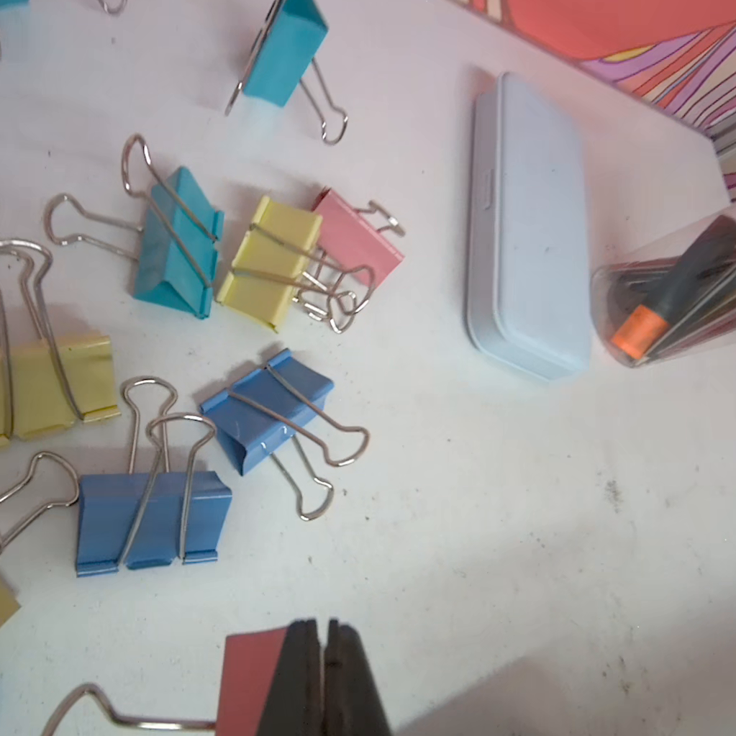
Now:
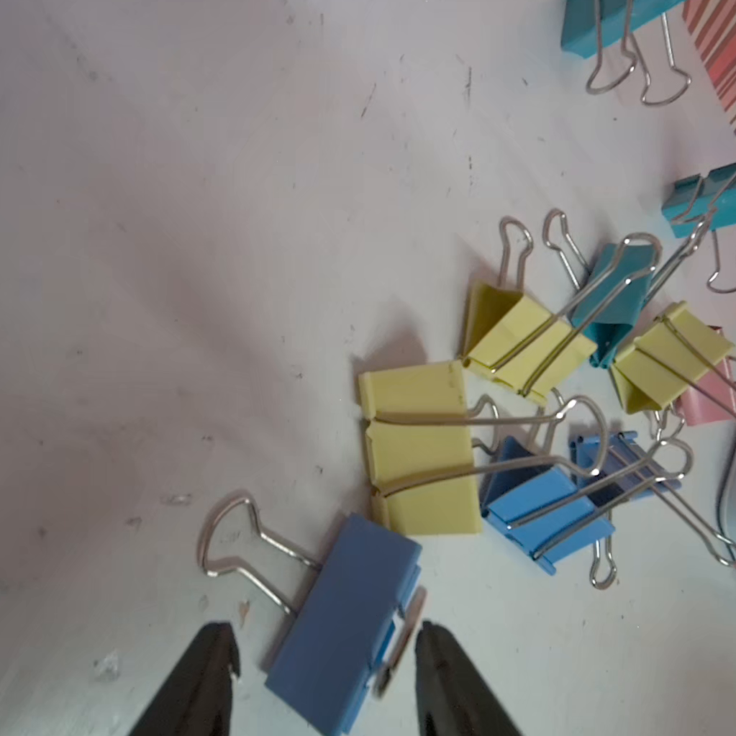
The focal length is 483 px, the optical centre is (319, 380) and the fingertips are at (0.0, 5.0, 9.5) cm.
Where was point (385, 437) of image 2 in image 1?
out of view
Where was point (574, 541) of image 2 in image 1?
[210, 514]
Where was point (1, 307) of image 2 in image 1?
out of view
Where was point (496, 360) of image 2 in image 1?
[1, 426]
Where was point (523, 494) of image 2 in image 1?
[95, 525]
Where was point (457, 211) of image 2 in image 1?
out of view
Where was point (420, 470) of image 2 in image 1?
out of view
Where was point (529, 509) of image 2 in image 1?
[124, 529]
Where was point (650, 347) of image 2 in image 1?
[248, 262]
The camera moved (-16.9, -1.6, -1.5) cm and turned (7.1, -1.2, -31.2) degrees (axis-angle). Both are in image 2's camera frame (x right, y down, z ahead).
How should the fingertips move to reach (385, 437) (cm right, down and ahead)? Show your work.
In image 1: out of view, so can't triangulate
Estimated depth ≈ 15.5 cm
Right of the camera = (x − centre x) × depth ÷ focal length = (385 − 319) × 15.5 ÷ 483 = 2.1 cm
Down from the camera = (y − centre y) × depth ÷ focal length = (437 − 380) × 15.5 ÷ 483 = 1.8 cm
Offset = (right, down, depth) − fingertips = (2.1, 1.8, 15.5) − (0.0, 5.0, 9.5) = (2.1, -3.2, 6.0) cm
Between the fingers? no
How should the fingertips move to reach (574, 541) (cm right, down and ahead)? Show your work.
In image 1: (210, 514)
Lens distortion: small
Without the rotation = (210, 514) rotated by (-7.1, 1.2, 31.2) degrees = (145, 500)
Shift in x = 145 − 574 = -429 px
Pixels from centre = 145 − 319 = -174 px
Depth = (focal length × move right − pixels from centre × move ahead) ÷ shift = (483 × (-16.9) − (-174) × (-1.5)) ÷ (-429) = (-8162.7 − 261) ÷ (-429) = -8423.7 ÷ (-429) = 19.6 cm
Right of the camera ≈ 10.3 cm
Down from the camera ≈ 6.1 cm
Offset = (right, down, depth) − fingertips = (10.3, 6.1, 19.6) − (0.0, 5.0, 9.5) = (10.3, 1.1, 10.1) cm
Between the fingers? no
